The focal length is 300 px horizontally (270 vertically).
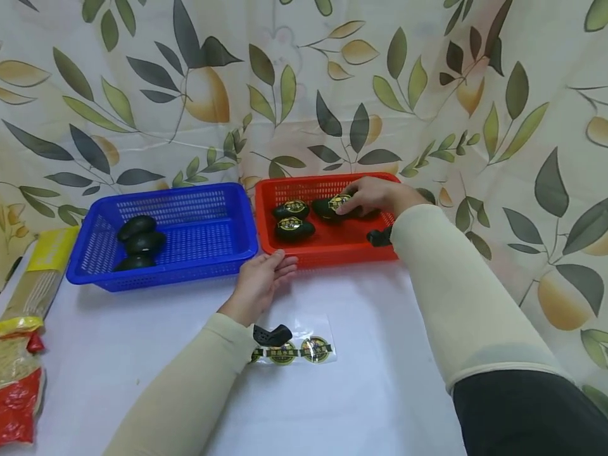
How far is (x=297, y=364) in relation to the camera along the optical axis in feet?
1.675

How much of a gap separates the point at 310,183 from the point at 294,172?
0.053 m

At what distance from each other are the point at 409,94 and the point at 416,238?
1.233 ft

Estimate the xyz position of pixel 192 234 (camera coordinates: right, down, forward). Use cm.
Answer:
(-27.1, 1.7, 71.6)

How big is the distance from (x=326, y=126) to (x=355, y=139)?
83mm

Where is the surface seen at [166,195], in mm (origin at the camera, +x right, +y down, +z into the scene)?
(-332, -88, 701)

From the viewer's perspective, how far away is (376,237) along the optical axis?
53.5cm

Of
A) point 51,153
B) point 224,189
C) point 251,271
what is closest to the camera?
point 251,271

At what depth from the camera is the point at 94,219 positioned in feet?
1.993

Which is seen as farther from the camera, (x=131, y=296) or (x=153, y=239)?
(x=153, y=239)

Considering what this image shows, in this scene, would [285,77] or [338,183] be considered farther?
[338,183]

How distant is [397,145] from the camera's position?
72.8 centimetres

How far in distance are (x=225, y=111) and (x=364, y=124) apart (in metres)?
0.297

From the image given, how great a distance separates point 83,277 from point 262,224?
34.3cm

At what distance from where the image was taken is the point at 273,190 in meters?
0.743

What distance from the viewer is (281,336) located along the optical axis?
431mm

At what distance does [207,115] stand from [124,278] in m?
0.382

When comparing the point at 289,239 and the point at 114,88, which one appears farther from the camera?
the point at 289,239

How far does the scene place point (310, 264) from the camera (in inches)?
26.81

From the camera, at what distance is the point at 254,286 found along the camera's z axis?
18.50 inches

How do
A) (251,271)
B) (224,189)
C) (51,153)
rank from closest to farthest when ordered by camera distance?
(251,271) → (51,153) → (224,189)

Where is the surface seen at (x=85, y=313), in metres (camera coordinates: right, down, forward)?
(-0.424, 0.185, 0.548)

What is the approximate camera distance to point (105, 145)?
56.8 centimetres
